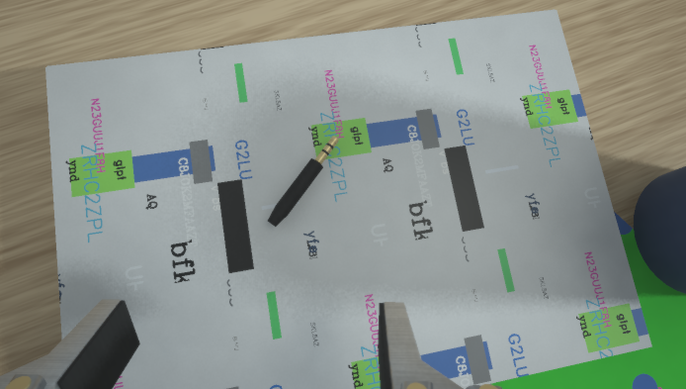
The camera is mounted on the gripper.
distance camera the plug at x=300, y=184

0.158 m

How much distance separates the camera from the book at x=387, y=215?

0.166 m

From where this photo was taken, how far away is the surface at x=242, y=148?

0.165 m

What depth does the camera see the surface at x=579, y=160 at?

0.178 m

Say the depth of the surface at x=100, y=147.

0.159 m

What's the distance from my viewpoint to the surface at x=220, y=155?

0.163 m

